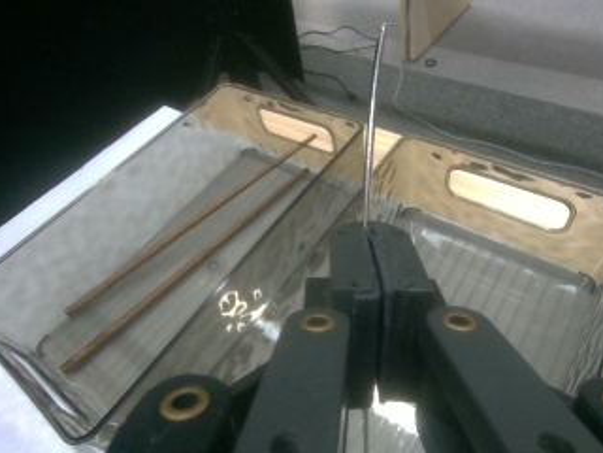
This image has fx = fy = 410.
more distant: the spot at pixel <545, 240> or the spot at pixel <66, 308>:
the spot at pixel <66, 308>
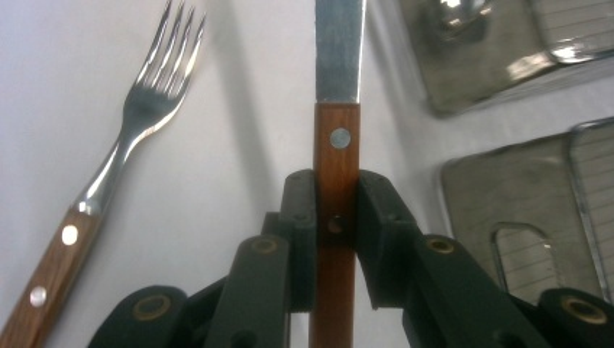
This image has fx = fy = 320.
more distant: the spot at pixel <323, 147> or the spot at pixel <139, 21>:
the spot at pixel <139, 21>
